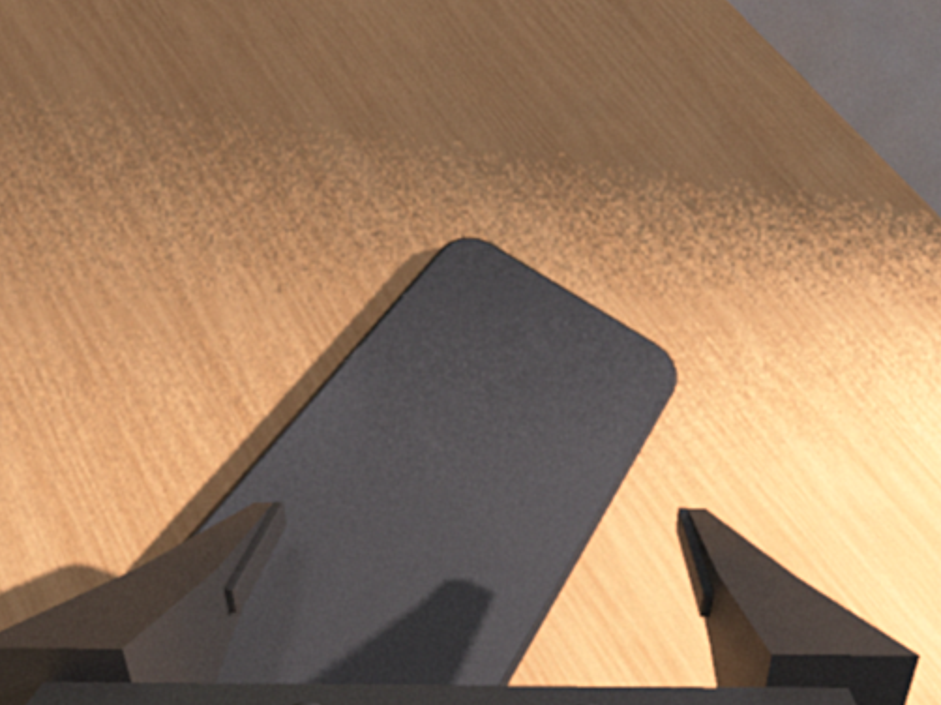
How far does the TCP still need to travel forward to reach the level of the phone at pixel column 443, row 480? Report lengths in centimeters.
2.5 centimeters
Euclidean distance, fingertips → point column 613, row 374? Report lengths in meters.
0.062 meters
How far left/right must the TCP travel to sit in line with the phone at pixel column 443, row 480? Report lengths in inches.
left by 0.4 inches
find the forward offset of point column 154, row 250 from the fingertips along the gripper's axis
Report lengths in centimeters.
6.9 centimeters
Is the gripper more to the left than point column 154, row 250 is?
nope
